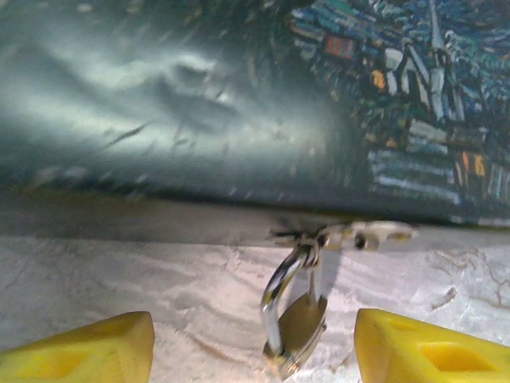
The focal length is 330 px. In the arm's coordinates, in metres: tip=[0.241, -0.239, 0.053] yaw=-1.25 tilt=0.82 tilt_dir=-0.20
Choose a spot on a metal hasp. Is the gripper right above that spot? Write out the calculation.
Metal hasp: pixel (293, 335)
Spot straight below the gripper: (205, 317)
Error right in the picture ≈ 0.024 m
Error up in the picture ≈ -0.005 m
Picture right, in the arm's axes = (cos(yaw), sin(yaw)) = (cos(-1.25), sin(-1.25)) = (0.315, -0.949)
Picture up, in the arm's axes = (-sin(yaw), cos(yaw)) = (0.949, 0.315)
Move = error right × picture right + error up × picture up = 0.024 × (0.315, -0.949) + (-0.005) × (0.949, 0.315) = (0.003, -0.024) m
Goal = tip + move = (0.241, -0.239) + (0.003, -0.024) = (0.244, -0.263) m
Distance to move = √(0.003² + (-0.024)²) = 0.024 m
Lined up (within 0.02 m)? 0.024 ≥ 0.02, so no
